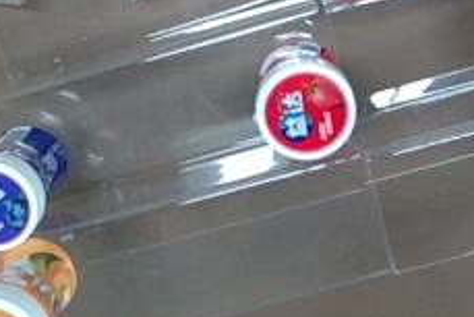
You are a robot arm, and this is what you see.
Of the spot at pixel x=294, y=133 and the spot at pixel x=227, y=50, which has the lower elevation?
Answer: the spot at pixel x=227, y=50
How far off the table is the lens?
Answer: 59.0 cm
